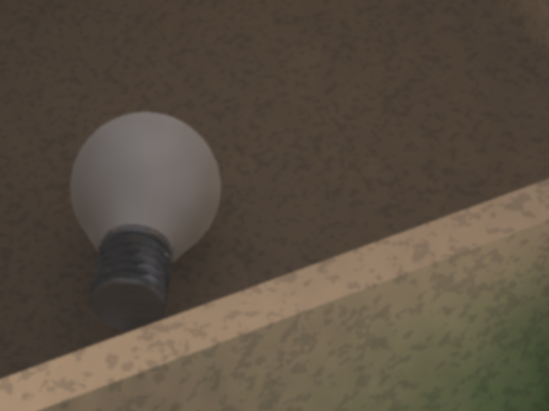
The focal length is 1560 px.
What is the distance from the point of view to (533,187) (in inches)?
13.69

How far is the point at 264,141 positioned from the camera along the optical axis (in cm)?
61.6

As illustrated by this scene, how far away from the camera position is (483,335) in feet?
1.170

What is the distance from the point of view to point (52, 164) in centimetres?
61.2

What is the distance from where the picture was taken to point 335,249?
0.571 meters
